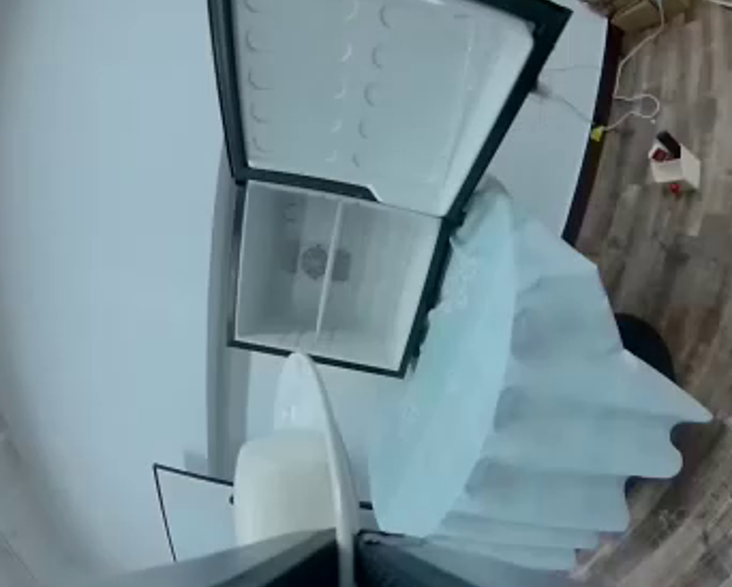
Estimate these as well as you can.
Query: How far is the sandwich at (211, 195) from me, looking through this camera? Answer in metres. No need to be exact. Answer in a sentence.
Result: There isn't a sandwich in this view.
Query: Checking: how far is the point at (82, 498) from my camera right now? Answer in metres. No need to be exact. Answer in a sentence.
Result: I'd estimate 1.4 m.
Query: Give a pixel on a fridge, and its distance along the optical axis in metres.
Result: (345, 144), 0.5 m
